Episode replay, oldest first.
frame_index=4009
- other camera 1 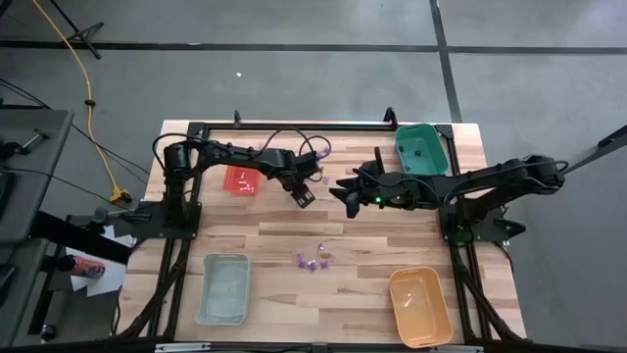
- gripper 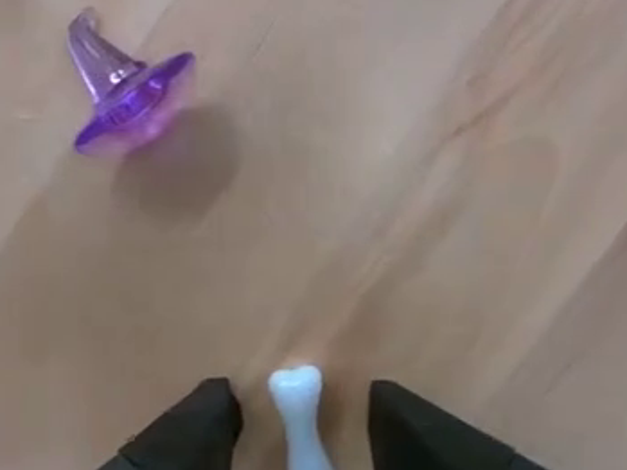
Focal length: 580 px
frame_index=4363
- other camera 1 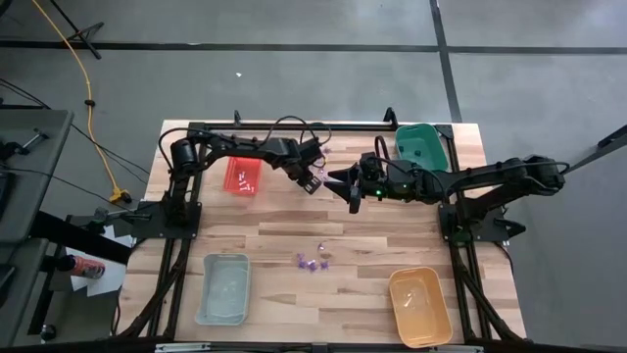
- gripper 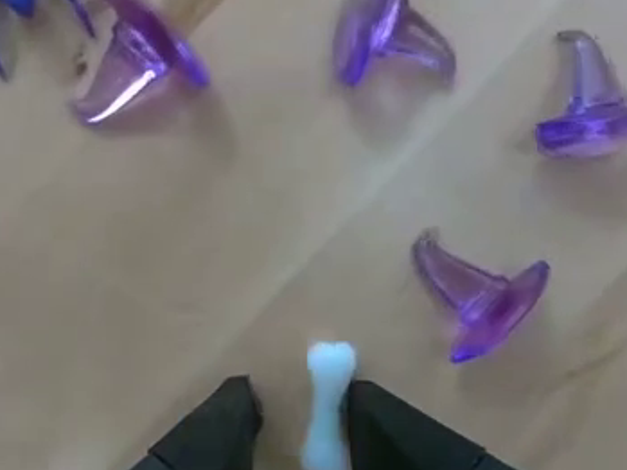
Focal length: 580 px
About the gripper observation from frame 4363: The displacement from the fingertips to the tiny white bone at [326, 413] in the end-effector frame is 0.4 cm to the right, 0.1 cm down and 0.0 cm forward.
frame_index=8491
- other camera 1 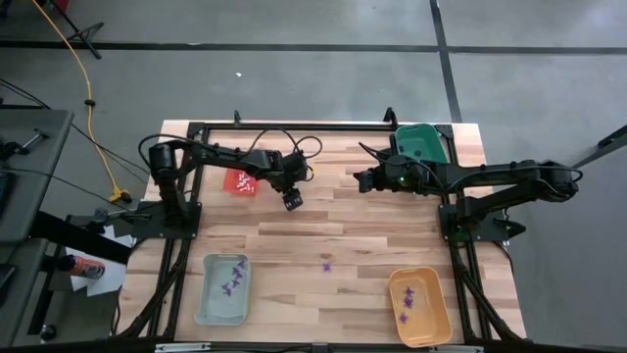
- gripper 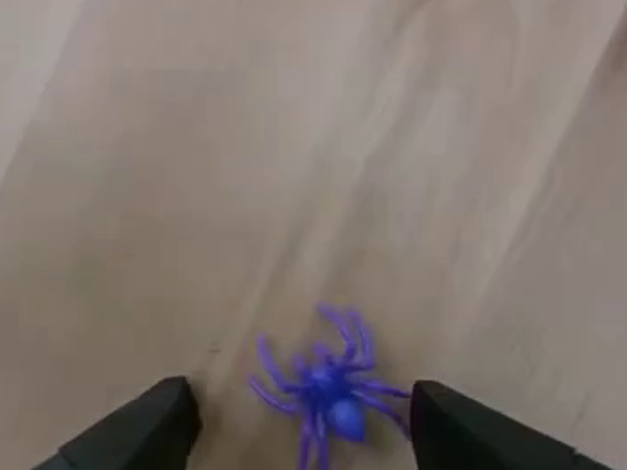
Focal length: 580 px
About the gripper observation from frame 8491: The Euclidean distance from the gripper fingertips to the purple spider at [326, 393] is 0.6 cm.
